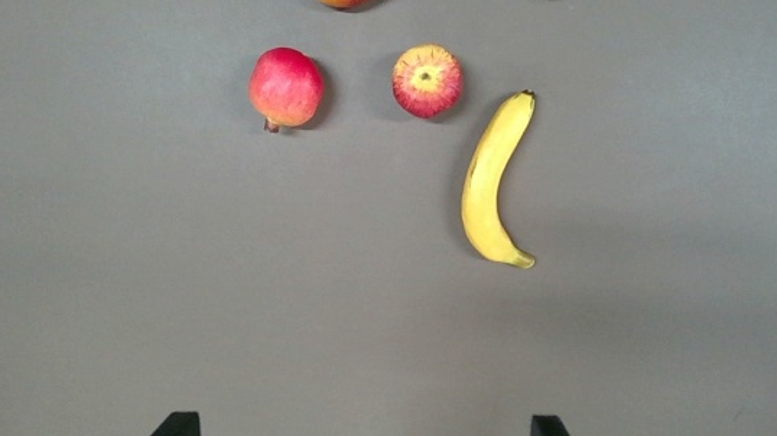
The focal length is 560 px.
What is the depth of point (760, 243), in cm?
61.8
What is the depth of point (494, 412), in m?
0.67
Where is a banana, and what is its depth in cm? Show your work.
Position in the image: (484, 227)
Endpoints: (498, 108), (498, 262)
Span in the image = 262 - 108 = 154 px
Actual span ≈ 16.5 cm
Distance = focal length · actual span / span in the image = 560 · 16.5 / 154 = 60.0 cm
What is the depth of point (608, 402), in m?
0.66
